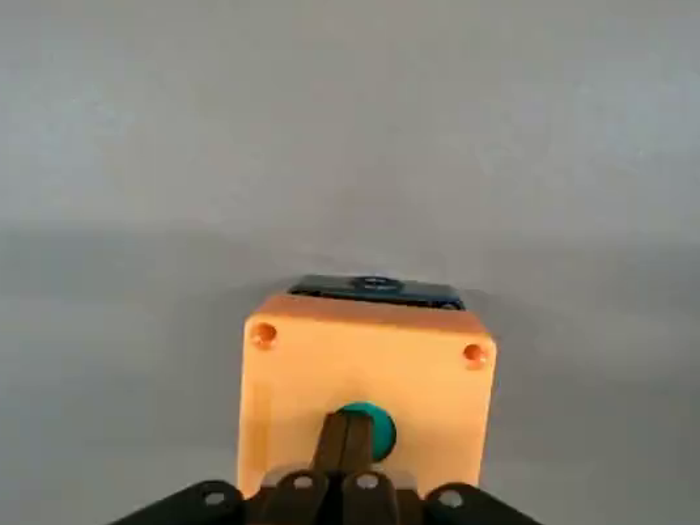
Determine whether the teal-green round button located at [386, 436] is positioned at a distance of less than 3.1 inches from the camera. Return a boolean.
false
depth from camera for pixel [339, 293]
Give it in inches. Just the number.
7.8
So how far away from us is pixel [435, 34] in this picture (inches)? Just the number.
8.4
